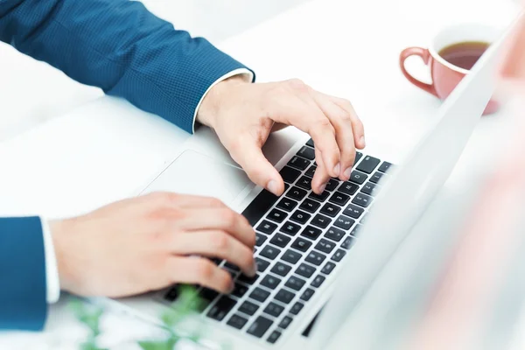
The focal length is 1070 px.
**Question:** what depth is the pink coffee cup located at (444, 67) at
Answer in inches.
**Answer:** Approx. 47.3 in

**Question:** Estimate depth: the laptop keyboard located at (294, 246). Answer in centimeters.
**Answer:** Approx. 103.7 cm

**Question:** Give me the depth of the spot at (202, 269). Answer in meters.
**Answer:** Approx. 0.959 m

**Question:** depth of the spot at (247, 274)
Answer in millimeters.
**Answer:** Approx. 996 mm

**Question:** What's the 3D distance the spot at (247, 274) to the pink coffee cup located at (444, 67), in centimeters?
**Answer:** Approx. 36.7 cm

